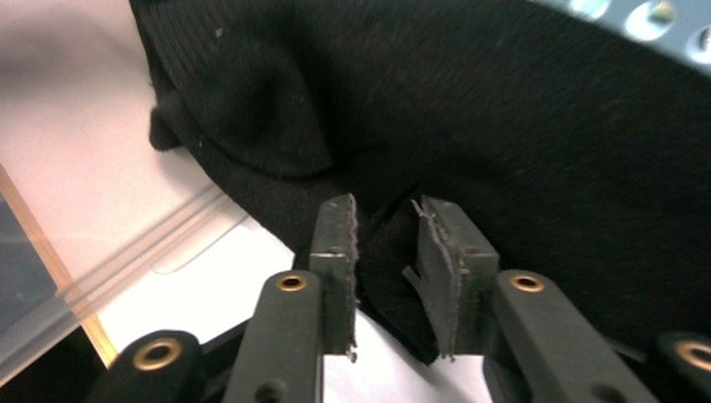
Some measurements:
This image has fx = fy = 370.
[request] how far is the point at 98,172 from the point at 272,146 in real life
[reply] 7.6 cm
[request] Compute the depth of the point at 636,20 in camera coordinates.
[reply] 9.4 cm
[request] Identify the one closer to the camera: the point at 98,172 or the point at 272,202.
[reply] The point at 272,202
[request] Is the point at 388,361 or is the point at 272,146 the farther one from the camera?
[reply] The point at 272,146
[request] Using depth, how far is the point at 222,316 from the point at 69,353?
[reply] 4.5 cm
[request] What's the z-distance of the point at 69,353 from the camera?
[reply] 10.6 cm
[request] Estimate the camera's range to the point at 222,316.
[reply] 10.9 cm
